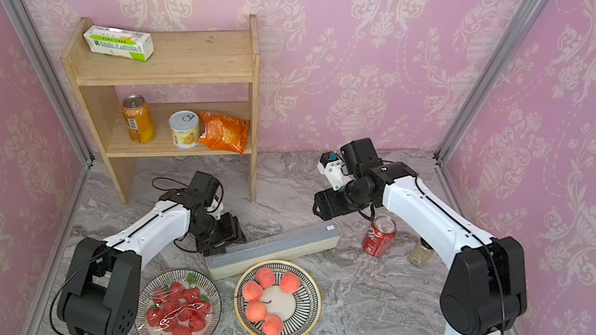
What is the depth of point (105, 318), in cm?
49.2
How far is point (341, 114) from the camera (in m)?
1.14
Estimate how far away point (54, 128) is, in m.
1.10
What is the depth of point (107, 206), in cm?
110.6
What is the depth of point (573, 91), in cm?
78.1
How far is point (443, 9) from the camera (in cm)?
88.6
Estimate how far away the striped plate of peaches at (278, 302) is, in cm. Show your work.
Edges: (247, 332), (308, 271)
Physical span: about 21.0 cm
Apparent span = sqrt((308 - 247)^2 + (332 - 271)^2) = 86 px
Focal length: about 370 px
Depth = focal length * physical span / apparent span = 370 * 21.0 / 86 = 90.3 cm
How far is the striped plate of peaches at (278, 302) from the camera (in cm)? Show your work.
Edges: (247, 271), (308, 332)
Physical span: about 20.2 cm
Apparent span = sqrt((308 - 247)^2 + (332 - 271)^2) = 86 px
Depth = focal length * physical span / apparent span = 370 * 20.2 / 86 = 86.9 cm
